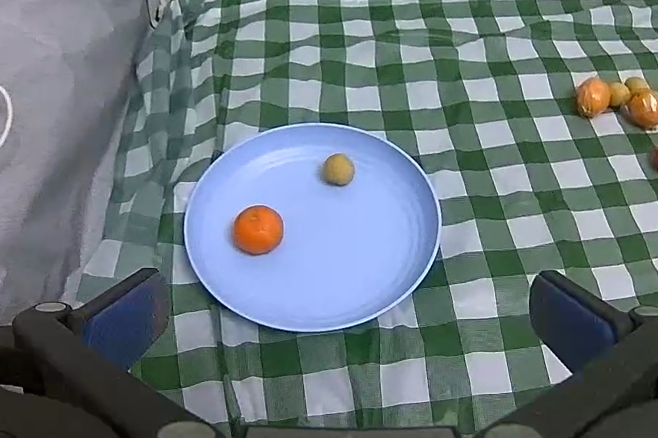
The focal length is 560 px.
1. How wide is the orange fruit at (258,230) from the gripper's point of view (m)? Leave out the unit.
0.038
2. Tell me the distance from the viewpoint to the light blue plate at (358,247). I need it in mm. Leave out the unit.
416
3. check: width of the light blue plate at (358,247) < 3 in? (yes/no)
no
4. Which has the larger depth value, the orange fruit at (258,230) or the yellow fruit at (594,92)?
yellow fruit
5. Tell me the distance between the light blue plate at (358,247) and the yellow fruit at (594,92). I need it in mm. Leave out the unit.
278
